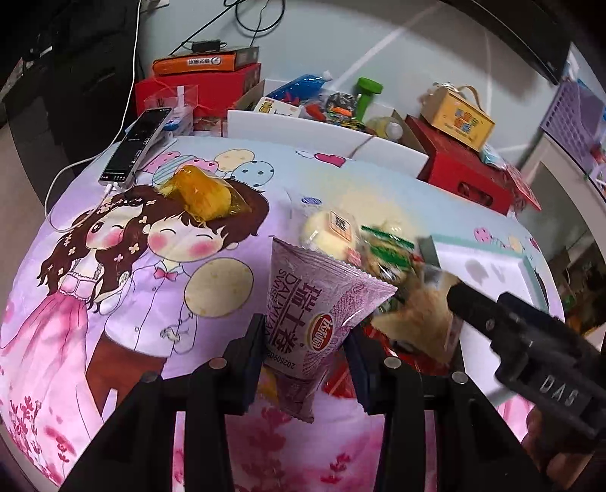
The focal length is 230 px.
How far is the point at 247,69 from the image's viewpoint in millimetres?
416

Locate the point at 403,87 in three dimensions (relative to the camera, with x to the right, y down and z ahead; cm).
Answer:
(30.4, -52.1, 50.6)

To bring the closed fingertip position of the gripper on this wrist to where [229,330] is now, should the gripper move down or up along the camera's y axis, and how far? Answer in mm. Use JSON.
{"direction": "down", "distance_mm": 26}

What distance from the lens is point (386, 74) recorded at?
19.09 inches

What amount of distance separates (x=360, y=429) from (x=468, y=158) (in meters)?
0.673

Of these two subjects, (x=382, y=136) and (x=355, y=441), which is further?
(x=382, y=136)

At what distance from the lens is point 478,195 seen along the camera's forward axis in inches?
18.58

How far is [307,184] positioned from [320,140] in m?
0.147

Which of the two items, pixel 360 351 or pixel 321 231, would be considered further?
pixel 321 231

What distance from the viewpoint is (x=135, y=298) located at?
0.184 metres

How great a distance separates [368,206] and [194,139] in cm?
32.6

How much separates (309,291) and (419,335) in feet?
0.324

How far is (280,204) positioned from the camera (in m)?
0.285

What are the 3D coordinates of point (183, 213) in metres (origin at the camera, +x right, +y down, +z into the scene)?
(-0.142, -0.057, 0.250)

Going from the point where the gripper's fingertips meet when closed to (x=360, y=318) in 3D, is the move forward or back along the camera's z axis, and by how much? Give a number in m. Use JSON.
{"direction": "back", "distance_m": 0.030}

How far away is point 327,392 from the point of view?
0.173 meters

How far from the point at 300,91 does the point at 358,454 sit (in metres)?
0.719

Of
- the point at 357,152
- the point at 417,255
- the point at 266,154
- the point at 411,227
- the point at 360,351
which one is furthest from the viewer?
the point at 357,152

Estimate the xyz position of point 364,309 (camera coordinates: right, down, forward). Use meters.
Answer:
(0.028, 0.022, 0.101)

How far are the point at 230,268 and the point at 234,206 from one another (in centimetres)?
7.8

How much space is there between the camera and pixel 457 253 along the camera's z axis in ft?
0.977

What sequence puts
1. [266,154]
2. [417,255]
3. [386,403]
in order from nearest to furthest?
[386,403] → [417,255] → [266,154]

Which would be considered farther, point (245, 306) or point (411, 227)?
point (411, 227)

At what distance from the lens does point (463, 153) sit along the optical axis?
1.591 feet

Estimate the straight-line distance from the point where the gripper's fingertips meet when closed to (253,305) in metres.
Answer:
0.086

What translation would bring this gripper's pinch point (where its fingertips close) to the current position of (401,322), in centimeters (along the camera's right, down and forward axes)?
(7.3, 1.1, 2.5)

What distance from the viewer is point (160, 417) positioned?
0.165 ft
